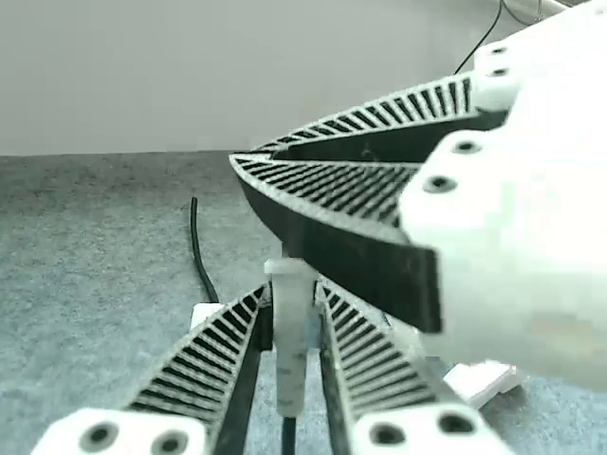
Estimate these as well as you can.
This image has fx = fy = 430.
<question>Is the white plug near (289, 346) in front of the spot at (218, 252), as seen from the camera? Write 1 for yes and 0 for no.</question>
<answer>1</answer>
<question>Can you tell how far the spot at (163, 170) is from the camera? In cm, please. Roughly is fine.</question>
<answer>48 cm or so.</answer>
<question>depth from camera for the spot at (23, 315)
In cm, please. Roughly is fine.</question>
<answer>Maybe 26 cm.</answer>
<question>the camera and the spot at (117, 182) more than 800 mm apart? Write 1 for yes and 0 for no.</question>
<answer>0</answer>
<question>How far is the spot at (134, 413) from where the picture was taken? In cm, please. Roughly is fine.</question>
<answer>It's 7 cm away.</answer>
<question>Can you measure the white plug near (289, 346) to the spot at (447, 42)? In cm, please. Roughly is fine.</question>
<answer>About 56 cm, straight-line.</answer>
